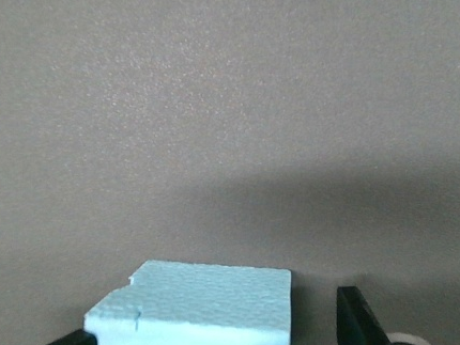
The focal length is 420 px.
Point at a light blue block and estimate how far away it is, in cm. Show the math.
Position in the image: (194, 338)
Edges: (96, 335), (289, 335)
Apparent span = 289 - 96 = 193 px
Real span: about 5.7 cm
Depth = focal length * real span / apparent span = 420 * 5.7 / 193 = 12.4 cm
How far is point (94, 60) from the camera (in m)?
0.168
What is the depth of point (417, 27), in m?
0.157
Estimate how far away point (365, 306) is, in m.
0.132
